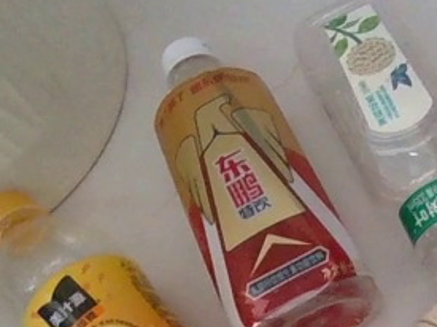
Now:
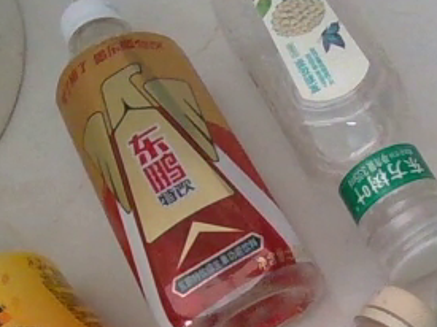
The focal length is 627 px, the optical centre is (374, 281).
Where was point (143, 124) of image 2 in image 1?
[229, 147]
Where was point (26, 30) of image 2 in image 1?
[129, 64]
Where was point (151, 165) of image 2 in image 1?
[234, 183]
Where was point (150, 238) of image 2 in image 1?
[229, 247]
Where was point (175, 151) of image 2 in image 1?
[255, 172]
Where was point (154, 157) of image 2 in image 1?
[237, 177]
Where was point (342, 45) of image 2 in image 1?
[409, 84]
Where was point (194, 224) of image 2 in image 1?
[268, 236]
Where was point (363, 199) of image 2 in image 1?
[420, 222]
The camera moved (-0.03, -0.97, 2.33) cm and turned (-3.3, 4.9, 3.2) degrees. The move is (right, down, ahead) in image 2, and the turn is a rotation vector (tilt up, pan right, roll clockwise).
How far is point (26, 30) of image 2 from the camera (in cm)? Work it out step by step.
In image 1: (129, 64)
Lens distortion: too large to triangulate
Depth ≈ 35.1 cm
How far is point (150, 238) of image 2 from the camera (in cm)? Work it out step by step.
In image 1: (229, 247)
Lens distortion: small
Without the rotation = (229, 247) rotated by (3.3, -4.9, -3.2) degrees = (168, 219)
Parallax in y = 219 - 238 = -19 px
Pixels from centre = 219 - 281 = -62 px
Depth = (focal length * move down - pixels from centre * move ahead) / parallax = (627 * (-0.97) - (-62) * 2.33) / (-19) = (-608.19 - (-144.46)) / (-19) = -463.73 / (-19) = 24.4 cm
